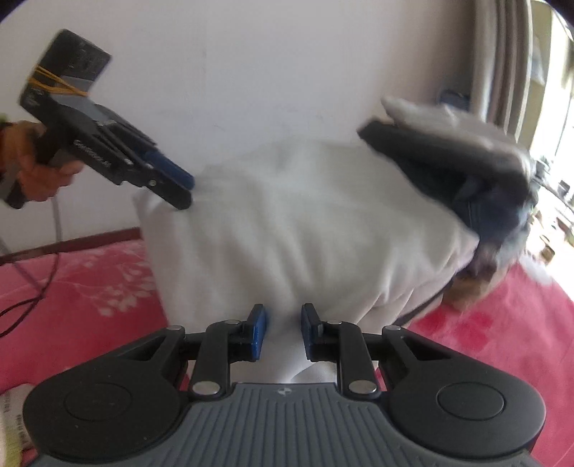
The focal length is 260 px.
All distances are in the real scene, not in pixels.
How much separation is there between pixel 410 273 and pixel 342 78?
1.03m

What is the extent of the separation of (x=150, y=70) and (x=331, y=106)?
0.70m

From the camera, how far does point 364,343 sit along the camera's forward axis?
8.0 cm

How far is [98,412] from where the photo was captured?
0.04 metres

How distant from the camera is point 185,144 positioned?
88.8 centimetres

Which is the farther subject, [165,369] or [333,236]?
[333,236]

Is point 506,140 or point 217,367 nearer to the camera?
point 217,367

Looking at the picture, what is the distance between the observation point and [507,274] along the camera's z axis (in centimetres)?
31.0

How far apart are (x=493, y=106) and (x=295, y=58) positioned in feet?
3.09

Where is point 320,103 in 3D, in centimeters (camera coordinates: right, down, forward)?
(13.8, -56.6, 95.2)

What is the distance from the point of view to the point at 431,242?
17.2cm

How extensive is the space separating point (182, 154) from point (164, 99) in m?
0.23

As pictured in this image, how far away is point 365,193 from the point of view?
21.0 centimetres

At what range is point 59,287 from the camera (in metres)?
0.24

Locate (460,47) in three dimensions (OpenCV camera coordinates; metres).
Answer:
(0.915, -1.044, 0.892)

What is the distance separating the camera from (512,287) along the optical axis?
0.29 meters

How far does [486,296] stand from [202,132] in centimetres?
95.3

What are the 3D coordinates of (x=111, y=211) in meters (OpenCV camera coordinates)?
(-0.712, -0.146, 0.939)

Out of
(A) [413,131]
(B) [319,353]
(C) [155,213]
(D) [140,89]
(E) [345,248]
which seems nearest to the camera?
(B) [319,353]

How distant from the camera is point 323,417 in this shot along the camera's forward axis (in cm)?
4.7

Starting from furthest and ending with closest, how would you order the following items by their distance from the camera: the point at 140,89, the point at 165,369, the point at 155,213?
the point at 140,89, the point at 155,213, the point at 165,369

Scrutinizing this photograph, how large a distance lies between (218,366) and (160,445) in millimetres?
32

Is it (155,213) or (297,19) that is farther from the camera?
(297,19)
